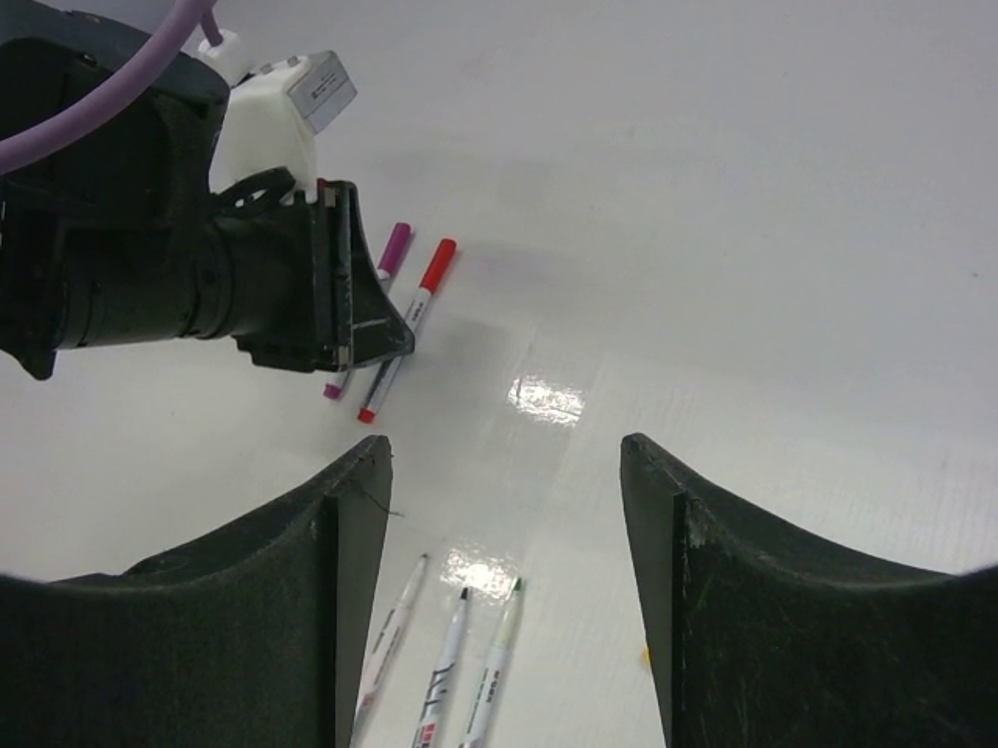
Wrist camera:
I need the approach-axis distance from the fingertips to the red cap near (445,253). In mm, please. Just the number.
259

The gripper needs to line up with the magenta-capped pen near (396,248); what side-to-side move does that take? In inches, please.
left: 3.2

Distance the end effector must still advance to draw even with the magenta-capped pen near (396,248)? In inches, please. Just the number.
10.8

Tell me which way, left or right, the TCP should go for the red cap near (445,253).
left

